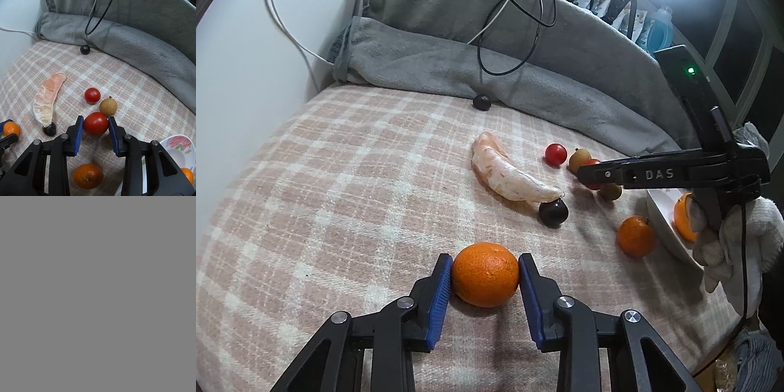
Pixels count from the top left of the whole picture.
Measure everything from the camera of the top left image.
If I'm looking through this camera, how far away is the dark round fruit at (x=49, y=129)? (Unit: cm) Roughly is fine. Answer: Depth: 12 cm.
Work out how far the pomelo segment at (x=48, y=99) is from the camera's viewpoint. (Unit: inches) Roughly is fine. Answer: I'd estimate 5 in.
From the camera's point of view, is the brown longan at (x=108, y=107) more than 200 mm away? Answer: Nope
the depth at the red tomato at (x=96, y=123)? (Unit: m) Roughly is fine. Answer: It's roughly 0.11 m from the lens.
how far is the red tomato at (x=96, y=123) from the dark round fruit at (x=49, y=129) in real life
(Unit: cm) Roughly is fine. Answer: roughly 7 cm
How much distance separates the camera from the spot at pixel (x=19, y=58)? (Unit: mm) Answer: The spot at pixel (x=19, y=58) sits about 213 mm away.
